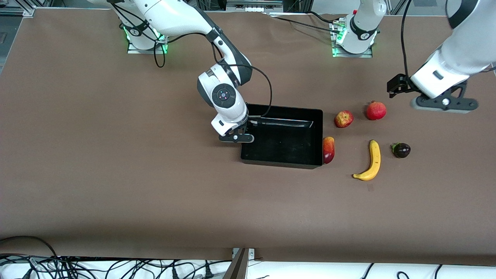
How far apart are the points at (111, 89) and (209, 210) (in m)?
0.73
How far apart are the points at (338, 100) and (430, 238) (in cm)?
66.1
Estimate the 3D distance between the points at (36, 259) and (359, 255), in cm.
123.4
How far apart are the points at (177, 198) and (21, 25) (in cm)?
125.5
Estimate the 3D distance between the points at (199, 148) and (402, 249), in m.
0.90
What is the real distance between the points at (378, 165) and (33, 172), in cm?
143.1
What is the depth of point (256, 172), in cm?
106.6
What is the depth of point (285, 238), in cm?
98.2
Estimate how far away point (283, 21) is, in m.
1.29
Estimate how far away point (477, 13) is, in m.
0.41
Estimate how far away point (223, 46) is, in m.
0.74
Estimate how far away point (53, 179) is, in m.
1.05
